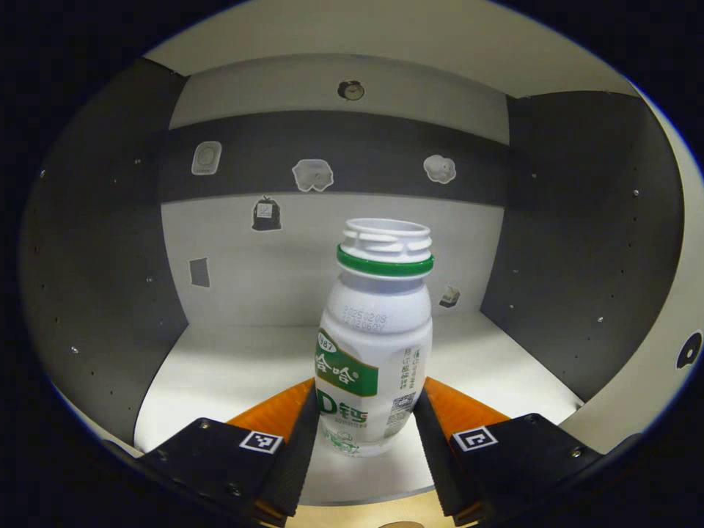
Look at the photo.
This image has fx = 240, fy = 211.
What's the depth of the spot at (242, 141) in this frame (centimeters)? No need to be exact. 21
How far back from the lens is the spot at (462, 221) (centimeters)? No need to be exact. 30
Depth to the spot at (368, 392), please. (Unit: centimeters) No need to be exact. 8
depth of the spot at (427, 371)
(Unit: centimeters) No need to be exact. 24
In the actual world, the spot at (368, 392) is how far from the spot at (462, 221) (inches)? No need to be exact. 12
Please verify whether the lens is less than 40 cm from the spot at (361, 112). Yes.
